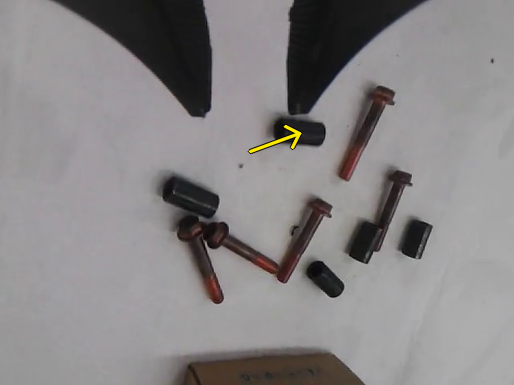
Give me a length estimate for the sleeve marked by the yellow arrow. Best guess, 40 mm.
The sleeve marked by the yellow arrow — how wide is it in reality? roughly 19 mm
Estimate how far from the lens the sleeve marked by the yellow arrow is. Somewhere near 287 mm.
